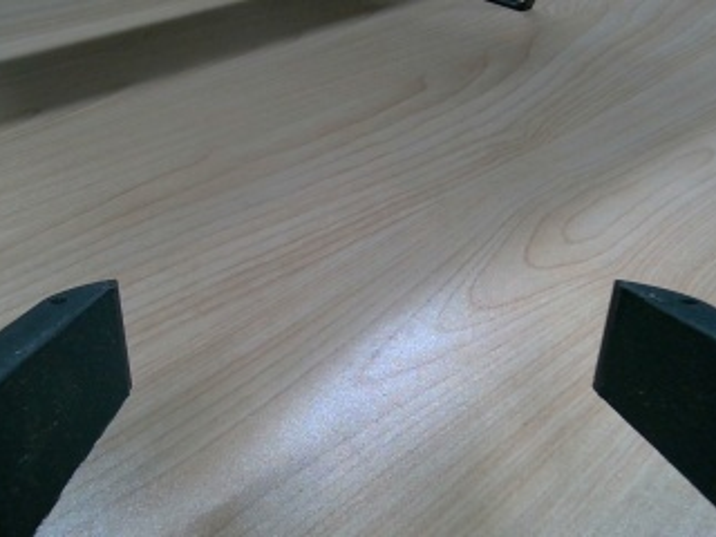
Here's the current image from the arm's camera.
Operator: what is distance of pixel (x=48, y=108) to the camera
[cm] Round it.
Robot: around 36 cm
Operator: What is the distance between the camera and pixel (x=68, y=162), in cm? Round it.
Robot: around 31 cm
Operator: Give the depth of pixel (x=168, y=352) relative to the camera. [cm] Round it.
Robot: around 21 cm
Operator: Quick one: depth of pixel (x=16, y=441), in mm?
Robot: around 59 mm
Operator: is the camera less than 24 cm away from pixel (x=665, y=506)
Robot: yes
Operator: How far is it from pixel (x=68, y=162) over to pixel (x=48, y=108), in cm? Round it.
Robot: around 9 cm
